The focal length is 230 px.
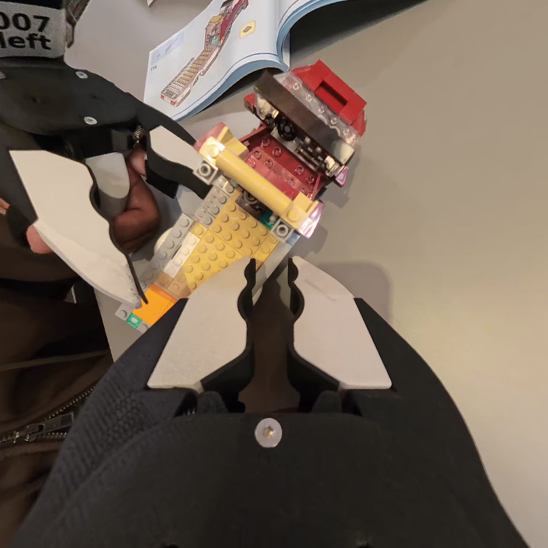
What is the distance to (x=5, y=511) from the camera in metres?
0.145

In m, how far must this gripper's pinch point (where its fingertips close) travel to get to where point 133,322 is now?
0.099

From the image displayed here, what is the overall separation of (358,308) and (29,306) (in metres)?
0.296

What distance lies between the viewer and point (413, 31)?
5.94 inches

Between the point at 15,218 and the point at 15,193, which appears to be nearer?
the point at 15,193

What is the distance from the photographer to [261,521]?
0.127 feet

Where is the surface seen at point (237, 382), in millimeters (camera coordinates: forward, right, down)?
(73, -11, 34)

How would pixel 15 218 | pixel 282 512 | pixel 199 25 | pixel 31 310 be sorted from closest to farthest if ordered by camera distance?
pixel 282 512
pixel 15 218
pixel 31 310
pixel 199 25

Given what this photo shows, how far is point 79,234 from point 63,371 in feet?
0.603

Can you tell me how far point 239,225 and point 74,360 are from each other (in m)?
0.221

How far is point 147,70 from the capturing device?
0.288m

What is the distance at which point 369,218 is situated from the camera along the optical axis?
0.144 metres

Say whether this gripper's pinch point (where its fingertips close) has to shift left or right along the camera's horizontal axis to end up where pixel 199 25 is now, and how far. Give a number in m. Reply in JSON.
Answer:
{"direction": "left", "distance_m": 0.080}

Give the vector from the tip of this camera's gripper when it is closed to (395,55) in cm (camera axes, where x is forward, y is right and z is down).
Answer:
(0.9, 8.2, -13.8)

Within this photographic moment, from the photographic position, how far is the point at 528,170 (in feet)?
0.373

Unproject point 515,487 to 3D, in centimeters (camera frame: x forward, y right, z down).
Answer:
(9.8, 10.3, 9.1)

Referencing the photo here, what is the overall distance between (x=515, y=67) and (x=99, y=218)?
231mm

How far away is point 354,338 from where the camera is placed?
77 millimetres

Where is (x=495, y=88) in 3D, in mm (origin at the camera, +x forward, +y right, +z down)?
(126, 121, -101)

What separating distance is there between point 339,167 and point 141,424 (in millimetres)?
121

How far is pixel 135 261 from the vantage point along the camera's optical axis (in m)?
0.234

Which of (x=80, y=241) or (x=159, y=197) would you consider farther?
(x=159, y=197)

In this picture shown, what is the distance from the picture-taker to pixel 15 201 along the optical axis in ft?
0.327

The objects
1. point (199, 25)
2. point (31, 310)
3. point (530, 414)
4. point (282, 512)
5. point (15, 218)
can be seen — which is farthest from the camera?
point (199, 25)

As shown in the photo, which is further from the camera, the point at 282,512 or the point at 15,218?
the point at 15,218

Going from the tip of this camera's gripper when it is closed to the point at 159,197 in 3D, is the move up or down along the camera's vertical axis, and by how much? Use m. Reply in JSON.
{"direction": "up", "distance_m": 0.070}

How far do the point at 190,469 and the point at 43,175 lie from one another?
14.2cm
